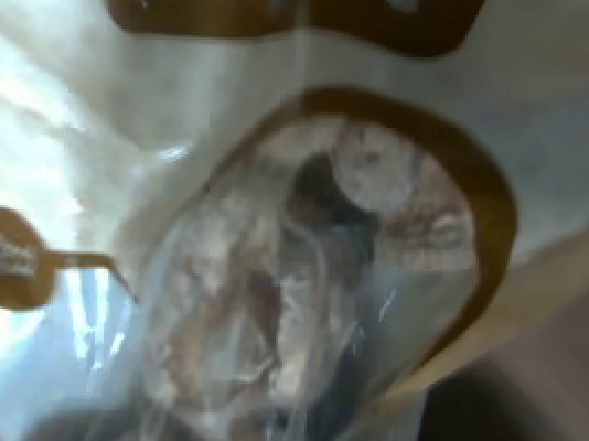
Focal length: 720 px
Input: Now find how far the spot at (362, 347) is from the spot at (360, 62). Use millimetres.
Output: Around 46 millimetres, point to point.
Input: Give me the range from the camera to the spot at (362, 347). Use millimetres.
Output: About 120 millimetres.
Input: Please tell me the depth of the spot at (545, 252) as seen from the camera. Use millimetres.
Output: The depth is 112 millimetres.
